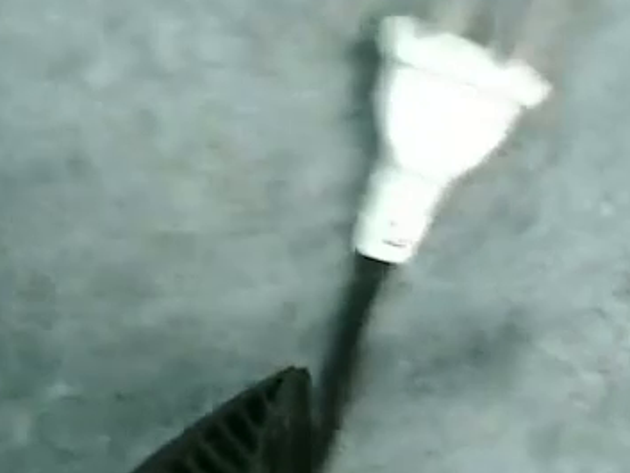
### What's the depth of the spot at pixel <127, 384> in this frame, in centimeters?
approximately 15.2 cm

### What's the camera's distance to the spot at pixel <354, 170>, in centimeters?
approximately 13.4 cm

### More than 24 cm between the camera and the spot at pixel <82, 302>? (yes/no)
no

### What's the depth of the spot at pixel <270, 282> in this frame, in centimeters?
approximately 14.2 cm

